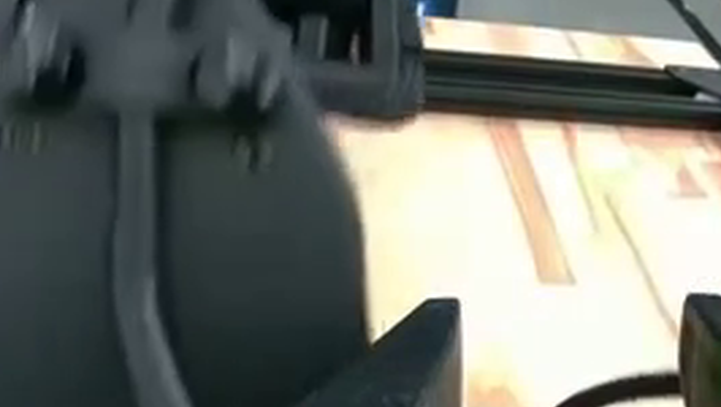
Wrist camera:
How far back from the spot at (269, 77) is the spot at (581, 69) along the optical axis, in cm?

60.2 cm

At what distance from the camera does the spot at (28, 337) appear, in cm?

11.6 cm

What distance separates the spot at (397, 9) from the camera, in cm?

19.2 cm

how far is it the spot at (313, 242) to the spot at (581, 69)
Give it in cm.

64.5 cm

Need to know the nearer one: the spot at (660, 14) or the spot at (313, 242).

the spot at (313, 242)

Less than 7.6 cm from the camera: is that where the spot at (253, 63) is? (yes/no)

no

